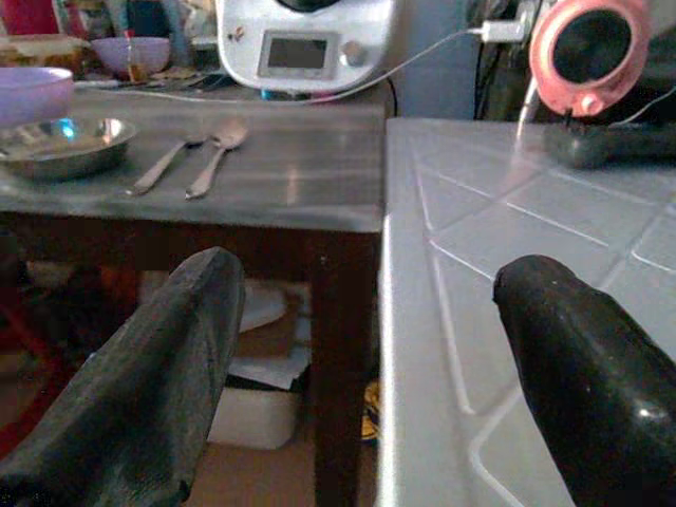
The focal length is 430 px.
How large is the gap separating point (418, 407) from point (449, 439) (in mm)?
19

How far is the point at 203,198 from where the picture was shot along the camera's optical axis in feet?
1.208

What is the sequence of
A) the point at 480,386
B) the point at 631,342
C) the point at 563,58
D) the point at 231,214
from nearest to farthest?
the point at 631,342
the point at 480,386
the point at 231,214
the point at 563,58

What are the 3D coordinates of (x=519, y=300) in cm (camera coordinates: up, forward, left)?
(-1.1, 8.9, -3.8)

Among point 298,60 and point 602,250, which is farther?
point 298,60

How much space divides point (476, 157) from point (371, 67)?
26.5 cm

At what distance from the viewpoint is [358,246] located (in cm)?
35.2

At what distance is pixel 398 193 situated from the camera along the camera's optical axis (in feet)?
1.252

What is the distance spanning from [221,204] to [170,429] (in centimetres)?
30.9

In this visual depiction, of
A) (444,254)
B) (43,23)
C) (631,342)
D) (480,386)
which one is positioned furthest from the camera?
(43,23)

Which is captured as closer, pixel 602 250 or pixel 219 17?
pixel 602 250

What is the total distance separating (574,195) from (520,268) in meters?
0.338

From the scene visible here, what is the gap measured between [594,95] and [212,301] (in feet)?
2.004

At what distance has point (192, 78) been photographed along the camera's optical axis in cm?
81.5

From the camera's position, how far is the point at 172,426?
2.58 inches

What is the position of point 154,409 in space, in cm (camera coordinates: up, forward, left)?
(-2.3, 6.1, 2.6)

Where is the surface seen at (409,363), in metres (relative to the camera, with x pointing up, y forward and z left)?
(-0.056, 0.203, -0.034)

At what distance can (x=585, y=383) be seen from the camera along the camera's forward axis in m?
0.067

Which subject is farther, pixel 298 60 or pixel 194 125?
pixel 298 60

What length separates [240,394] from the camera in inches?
32.29

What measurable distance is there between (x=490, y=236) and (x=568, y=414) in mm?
254

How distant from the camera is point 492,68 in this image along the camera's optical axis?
2.572 feet

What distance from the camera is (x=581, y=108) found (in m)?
0.550
